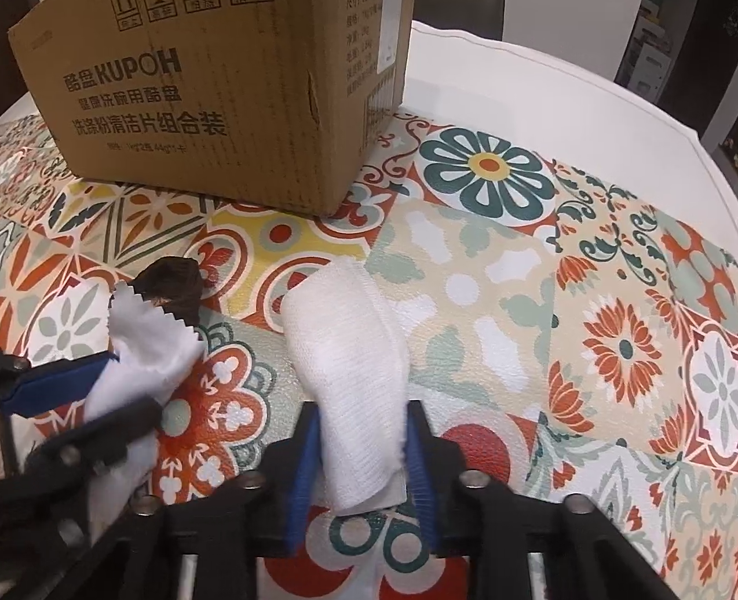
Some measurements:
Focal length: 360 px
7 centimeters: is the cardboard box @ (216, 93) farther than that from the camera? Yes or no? yes
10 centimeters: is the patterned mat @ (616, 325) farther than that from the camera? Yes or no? yes
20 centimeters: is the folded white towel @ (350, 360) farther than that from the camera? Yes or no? no
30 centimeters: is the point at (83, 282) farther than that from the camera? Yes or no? no
